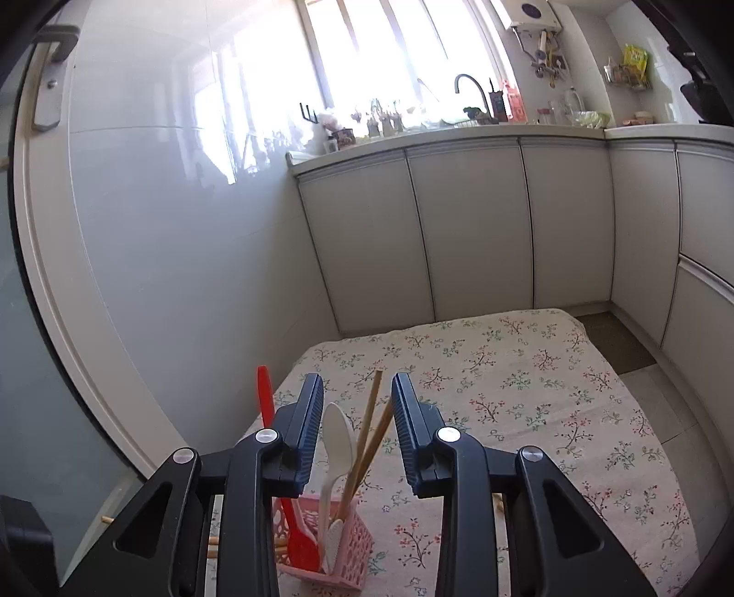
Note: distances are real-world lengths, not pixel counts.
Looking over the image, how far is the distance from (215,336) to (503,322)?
1.917 ft

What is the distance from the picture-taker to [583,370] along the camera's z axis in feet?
1.101

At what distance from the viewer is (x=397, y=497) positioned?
0.265 metres

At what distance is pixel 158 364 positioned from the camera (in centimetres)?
37.8

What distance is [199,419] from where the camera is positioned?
0.442m

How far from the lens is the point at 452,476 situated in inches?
2.44

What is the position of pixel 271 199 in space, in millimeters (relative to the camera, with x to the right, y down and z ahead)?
(-262, -332, 775)

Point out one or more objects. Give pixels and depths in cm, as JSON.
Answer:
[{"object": "glossy white wall", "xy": [184, 230], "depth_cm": 45.9}, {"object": "basket", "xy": [342, 547], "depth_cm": 14.4}]

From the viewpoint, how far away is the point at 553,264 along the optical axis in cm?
84.2

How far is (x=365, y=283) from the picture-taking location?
1.046 metres

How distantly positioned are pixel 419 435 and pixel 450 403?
0.338 meters

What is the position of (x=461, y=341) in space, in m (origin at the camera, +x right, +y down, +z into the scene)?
(0.192, 0.059, 0.500)

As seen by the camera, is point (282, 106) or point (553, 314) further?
point (282, 106)

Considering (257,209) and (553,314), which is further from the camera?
(257,209)

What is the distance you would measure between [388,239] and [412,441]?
0.925 m

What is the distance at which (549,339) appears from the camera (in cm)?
42.8

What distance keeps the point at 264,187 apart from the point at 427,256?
58.3 centimetres
